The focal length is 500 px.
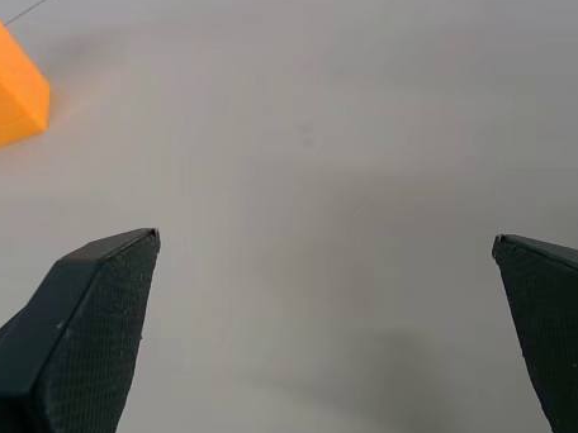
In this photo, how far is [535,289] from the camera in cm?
8.6

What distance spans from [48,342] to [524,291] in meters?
0.077

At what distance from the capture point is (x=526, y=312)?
88 mm

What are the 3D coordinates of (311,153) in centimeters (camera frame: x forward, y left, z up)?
(17.4, -0.8, 2.2)

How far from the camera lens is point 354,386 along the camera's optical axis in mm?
117

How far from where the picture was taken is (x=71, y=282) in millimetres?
70

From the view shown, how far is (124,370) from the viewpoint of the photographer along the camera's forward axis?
0.265ft

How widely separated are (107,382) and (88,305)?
14 millimetres

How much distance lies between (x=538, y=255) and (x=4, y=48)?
8.96 inches

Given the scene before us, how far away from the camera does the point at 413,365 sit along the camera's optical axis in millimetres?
114

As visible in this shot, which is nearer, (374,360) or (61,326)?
(61,326)

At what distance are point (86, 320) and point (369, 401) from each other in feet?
0.232

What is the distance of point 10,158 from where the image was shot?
225mm

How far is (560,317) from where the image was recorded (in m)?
0.077

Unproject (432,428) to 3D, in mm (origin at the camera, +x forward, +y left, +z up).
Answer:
(102, -30, -44)

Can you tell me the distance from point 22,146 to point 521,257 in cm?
21.8

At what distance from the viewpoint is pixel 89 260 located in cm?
7.5

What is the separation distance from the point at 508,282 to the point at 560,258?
0.65 inches

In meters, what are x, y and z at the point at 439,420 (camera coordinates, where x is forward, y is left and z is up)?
(0.103, -0.031, -0.042)

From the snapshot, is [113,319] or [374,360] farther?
[374,360]
